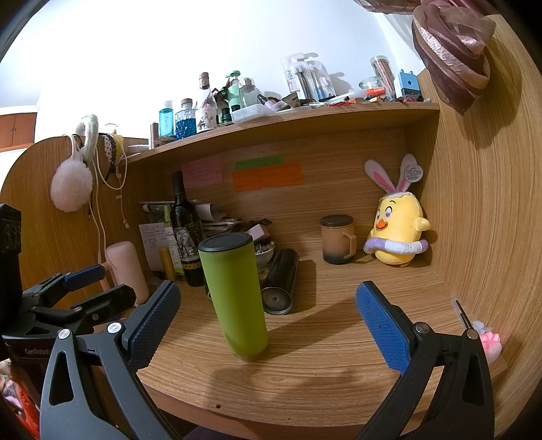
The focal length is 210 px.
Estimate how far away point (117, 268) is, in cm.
37.6
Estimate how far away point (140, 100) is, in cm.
62.9
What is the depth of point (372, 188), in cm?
52.9
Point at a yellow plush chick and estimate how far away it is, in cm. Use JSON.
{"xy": [394, 240], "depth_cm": 39.7}
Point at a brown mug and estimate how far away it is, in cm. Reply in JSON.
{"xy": [339, 242], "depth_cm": 49.3}
